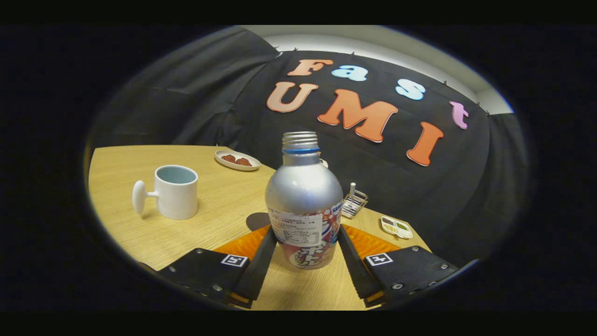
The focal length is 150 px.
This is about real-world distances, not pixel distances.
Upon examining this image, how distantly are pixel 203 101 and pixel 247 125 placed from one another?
37.4 cm

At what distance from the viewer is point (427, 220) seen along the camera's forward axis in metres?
0.704

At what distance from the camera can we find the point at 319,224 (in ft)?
0.354

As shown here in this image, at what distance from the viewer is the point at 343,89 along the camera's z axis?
0.750 metres

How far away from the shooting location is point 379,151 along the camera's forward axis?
75.5 centimetres

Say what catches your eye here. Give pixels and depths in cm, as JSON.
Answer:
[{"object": "white cup", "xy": [176, 192], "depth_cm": 17.4}, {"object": "wooden counter", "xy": [224, 196], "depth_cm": 36.4}, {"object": "small plate", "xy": [237, 160], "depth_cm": 62.7}]

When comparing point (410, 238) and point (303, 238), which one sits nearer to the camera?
point (303, 238)

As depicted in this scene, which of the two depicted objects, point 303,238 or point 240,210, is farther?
point 240,210

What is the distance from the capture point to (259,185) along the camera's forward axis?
0.529 metres

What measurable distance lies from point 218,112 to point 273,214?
952 mm

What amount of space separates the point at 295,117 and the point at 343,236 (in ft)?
2.855

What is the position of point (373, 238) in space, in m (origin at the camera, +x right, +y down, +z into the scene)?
(0.059, 0.063, 0.109)

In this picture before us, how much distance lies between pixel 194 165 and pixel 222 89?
0.636 m

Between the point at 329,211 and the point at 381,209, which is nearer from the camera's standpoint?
the point at 329,211

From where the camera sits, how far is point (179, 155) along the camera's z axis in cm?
43.4

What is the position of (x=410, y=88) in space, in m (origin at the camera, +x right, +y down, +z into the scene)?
(0.657, -0.603, 0.609)

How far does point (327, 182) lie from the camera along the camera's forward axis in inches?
4.31

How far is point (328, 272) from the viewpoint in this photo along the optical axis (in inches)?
9.07
